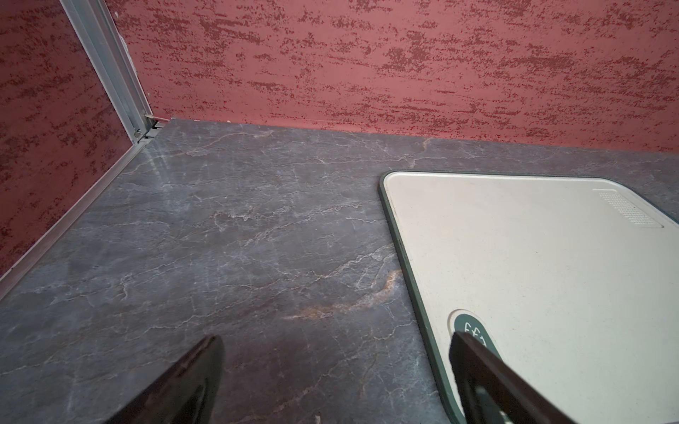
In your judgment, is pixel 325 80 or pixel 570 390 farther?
pixel 325 80

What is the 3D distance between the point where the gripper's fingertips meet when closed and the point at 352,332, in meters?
0.103

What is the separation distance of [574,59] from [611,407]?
473 mm

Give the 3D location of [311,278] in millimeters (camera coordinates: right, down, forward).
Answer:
(-24, 59, 217)

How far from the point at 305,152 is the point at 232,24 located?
0.642 ft

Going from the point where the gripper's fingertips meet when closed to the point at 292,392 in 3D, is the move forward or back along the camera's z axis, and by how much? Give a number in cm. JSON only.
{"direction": "forward", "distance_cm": 6.4}

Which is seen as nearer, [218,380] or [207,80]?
[218,380]

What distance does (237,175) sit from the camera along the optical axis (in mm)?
305

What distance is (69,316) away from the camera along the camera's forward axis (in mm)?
176

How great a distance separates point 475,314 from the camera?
0.201 metres

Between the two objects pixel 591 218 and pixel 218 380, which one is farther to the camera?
pixel 591 218

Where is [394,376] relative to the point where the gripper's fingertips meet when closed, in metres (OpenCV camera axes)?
(0.041, 0.062, 0.075)

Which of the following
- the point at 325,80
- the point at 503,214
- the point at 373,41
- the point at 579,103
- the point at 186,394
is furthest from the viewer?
the point at 579,103

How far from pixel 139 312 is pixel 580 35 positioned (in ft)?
2.147

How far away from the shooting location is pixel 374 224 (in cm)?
27.3

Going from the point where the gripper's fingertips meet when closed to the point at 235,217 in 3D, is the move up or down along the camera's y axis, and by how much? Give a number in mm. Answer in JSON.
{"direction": "up", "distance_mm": 43}

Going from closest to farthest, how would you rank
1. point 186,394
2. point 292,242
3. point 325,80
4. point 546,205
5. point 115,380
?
point 186,394 → point 115,380 → point 292,242 → point 546,205 → point 325,80

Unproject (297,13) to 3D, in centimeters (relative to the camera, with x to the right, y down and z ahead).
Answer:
(-5.5, -25.9, 33.4)

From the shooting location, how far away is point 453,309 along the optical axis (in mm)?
202

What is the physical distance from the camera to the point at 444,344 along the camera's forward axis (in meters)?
0.181

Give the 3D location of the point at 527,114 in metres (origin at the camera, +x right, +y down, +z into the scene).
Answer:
(0.361, -0.170, 0.451)

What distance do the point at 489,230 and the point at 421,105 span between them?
0.251m

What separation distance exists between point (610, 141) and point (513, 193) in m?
0.391

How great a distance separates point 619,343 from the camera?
197 mm

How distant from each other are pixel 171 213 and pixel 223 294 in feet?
0.382

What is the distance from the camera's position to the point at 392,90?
1.339ft

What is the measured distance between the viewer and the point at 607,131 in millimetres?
487
